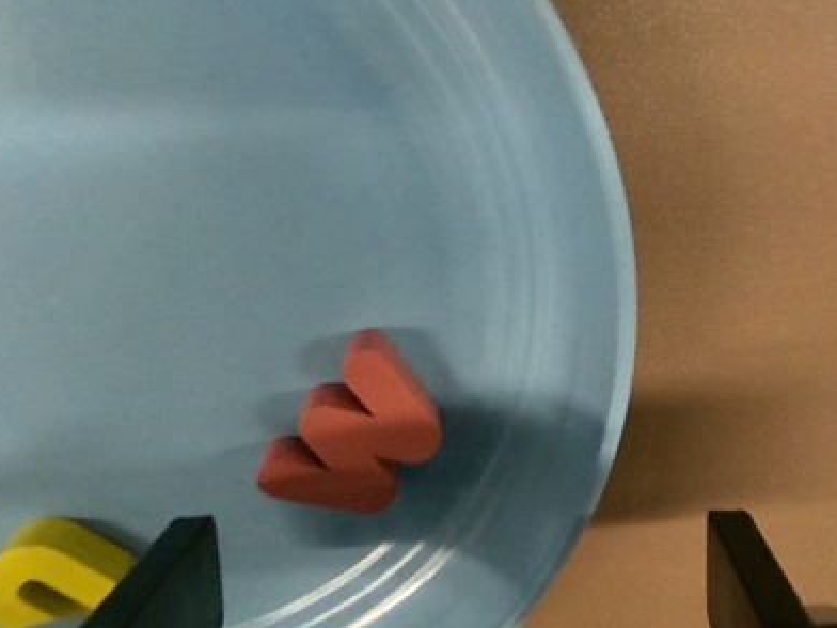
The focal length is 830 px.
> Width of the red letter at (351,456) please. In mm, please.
Close to 23 mm.
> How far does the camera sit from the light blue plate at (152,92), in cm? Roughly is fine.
Estimated at 14 cm.
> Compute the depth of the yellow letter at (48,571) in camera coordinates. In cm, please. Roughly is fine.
That's 15 cm.
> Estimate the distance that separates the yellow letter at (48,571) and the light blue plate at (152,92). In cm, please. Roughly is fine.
About 9 cm.
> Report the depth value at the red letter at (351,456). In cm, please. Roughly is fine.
The camera is 15 cm from the red letter at (351,456).
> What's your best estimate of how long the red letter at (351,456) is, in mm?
Estimated 33 mm.
